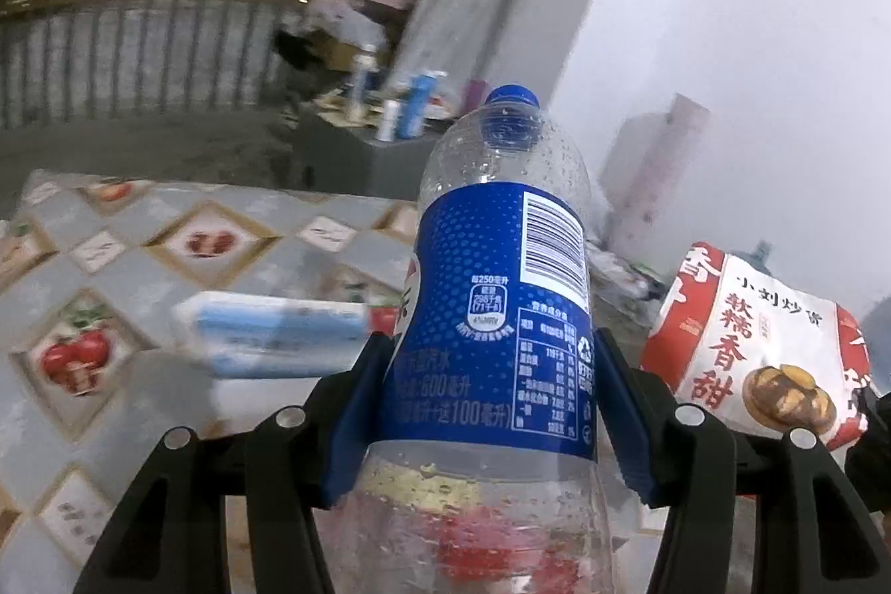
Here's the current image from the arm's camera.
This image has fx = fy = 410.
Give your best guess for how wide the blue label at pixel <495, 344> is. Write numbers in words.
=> Six centimetres.
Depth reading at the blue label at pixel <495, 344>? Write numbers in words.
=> Ten centimetres.
